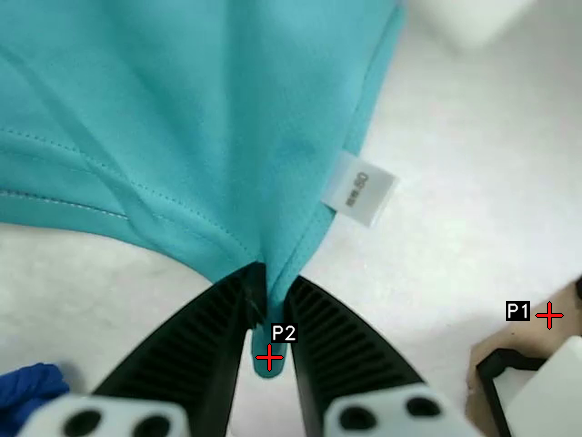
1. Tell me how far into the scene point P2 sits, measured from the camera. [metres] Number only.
0.142
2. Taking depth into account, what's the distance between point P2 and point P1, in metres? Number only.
0.119
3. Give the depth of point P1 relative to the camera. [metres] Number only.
0.171
